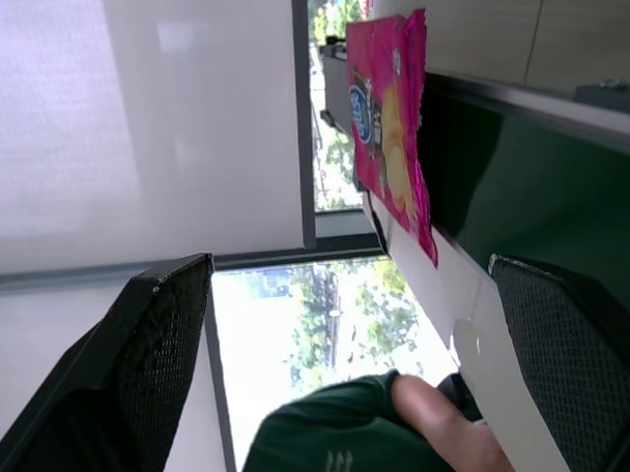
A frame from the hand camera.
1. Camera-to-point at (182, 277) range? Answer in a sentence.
That's 8.3cm.
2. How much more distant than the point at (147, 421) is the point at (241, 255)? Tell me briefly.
86.5cm, approximately.
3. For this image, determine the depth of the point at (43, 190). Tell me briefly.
About 82.3cm.
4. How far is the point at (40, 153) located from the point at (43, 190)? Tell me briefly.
roughly 7.7cm
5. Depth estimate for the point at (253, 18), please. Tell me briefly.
74.1cm from the camera.
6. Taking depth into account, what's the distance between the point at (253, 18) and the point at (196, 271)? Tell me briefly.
Roughly 77.3cm in a straight line.
